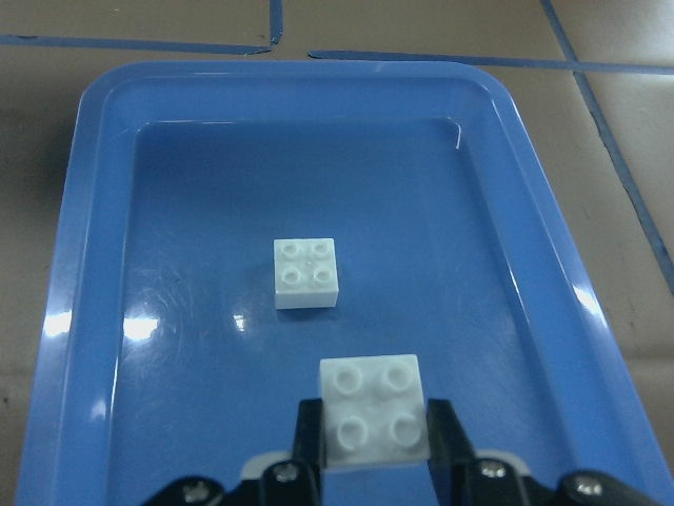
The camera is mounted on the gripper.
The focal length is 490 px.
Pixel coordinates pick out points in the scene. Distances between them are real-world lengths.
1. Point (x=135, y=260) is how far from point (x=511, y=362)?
0.209 m
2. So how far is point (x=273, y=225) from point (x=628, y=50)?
0.348 m
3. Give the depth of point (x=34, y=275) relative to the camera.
0.256 m
